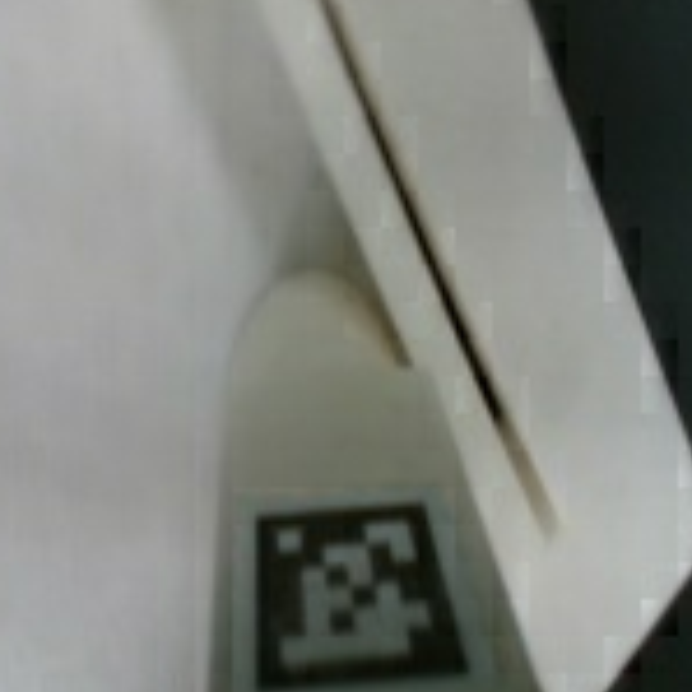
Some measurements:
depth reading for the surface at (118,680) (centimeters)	14
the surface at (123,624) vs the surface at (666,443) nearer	surface at (666,443)
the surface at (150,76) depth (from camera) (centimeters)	13
